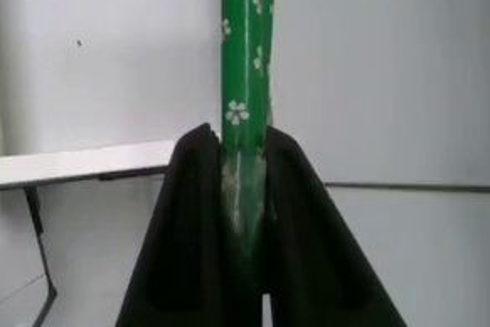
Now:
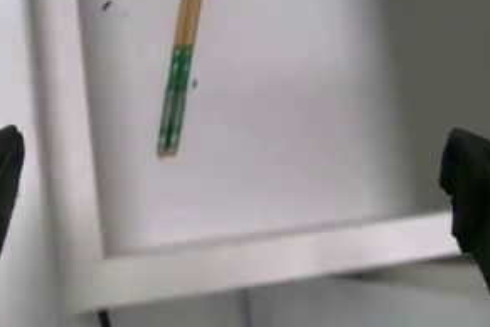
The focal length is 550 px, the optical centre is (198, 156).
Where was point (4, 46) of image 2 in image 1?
out of view
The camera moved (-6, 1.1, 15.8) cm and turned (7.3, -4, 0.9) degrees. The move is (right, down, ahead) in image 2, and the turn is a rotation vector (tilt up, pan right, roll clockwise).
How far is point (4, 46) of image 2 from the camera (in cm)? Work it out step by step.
Same point in image 1: out of view, so can't triangulate
Depth by eye ≈ 19.8 cm
